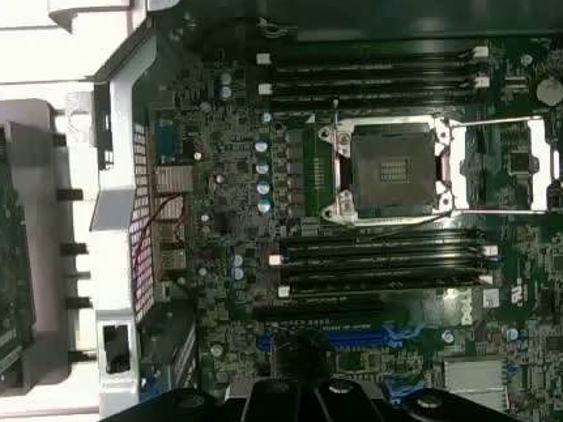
Question: 2.9 cm wide hole, the square processor socket near <395, 161> pass or not
Answer: Nope

